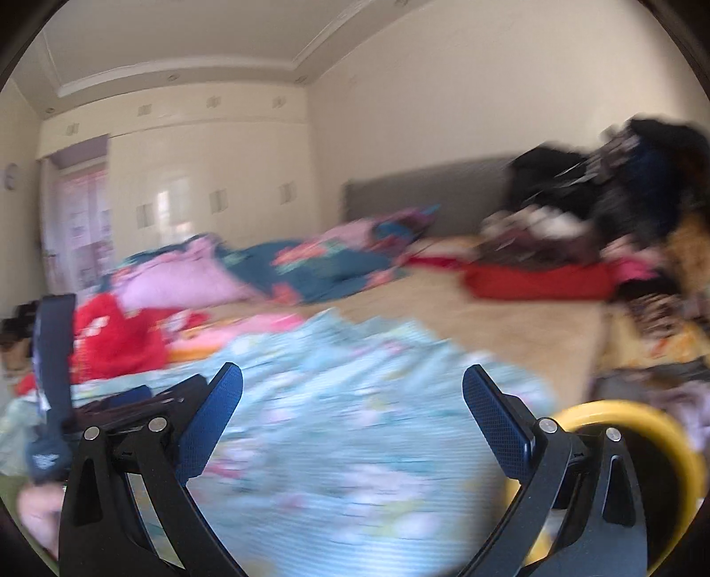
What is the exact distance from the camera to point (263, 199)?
2.717 meters

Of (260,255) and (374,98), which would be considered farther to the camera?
(374,98)

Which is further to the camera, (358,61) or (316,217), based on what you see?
(316,217)

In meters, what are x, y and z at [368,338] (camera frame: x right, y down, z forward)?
(0.031, 0.095, 0.541)

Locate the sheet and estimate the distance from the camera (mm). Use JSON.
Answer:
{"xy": [346, 399], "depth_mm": 385}

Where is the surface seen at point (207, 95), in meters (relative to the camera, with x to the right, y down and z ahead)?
(-1.576, -2.129, 2.067)

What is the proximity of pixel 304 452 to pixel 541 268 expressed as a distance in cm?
82.3

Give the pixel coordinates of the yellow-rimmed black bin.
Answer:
[639,426]

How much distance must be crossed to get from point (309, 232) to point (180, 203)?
1.515 meters

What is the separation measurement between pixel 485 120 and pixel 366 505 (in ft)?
6.368

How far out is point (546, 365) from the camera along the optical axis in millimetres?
379

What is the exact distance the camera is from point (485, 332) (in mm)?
555

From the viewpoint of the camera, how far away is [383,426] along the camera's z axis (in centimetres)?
32.1

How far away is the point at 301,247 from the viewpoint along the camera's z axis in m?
1.116

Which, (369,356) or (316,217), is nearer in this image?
(369,356)

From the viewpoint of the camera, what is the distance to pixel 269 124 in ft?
8.470

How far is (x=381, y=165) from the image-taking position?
2.194 m

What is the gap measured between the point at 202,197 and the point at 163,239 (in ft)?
1.890

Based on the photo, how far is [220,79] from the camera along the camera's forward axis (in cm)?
205.1
